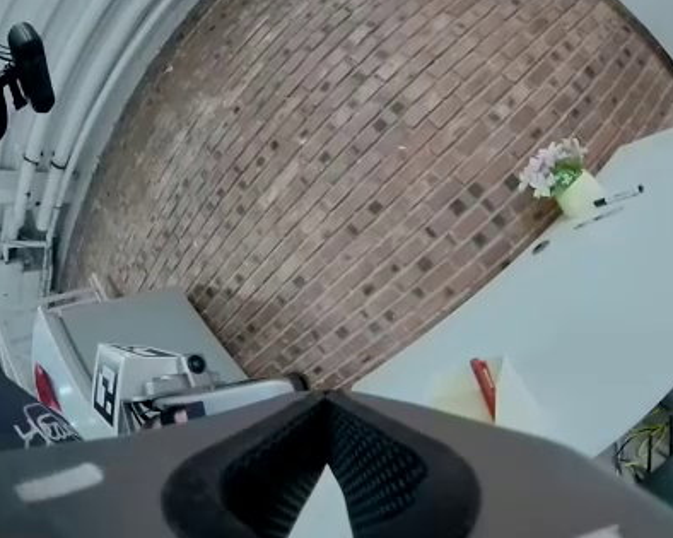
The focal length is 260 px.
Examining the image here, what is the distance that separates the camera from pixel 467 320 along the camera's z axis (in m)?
0.64

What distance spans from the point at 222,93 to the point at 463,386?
1180mm

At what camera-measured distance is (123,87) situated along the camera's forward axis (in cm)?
94.7

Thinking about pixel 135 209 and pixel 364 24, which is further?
pixel 135 209

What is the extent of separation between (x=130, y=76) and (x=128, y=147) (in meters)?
0.40

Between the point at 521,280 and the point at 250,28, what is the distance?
1298 mm

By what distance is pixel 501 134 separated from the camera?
649mm

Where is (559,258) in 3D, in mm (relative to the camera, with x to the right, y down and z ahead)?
(500, -20, 480)

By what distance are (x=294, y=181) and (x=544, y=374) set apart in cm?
82.2

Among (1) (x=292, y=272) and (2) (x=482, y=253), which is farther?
(1) (x=292, y=272)

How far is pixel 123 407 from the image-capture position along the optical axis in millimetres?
145

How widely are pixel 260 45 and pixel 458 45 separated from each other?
28.27 inches

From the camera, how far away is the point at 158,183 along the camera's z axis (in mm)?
996

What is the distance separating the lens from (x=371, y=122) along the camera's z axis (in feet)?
2.43

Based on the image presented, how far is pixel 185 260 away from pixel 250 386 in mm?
1046

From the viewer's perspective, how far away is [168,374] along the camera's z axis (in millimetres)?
186

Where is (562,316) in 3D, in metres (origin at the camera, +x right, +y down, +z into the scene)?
(0.382, 0.082, 0.355)

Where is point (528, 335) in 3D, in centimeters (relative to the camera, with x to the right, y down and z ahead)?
(34.3, 12.0, 39.8)

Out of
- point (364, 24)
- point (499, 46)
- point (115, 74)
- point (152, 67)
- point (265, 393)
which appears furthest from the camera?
point (152, 67)

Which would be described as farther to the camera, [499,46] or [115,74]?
[115,74]

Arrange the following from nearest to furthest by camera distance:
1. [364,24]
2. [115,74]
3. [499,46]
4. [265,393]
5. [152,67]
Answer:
[265,393], [499,46], [364,24], [115,74], [152,67]

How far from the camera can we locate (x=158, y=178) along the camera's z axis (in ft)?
3.25

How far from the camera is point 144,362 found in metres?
0.17
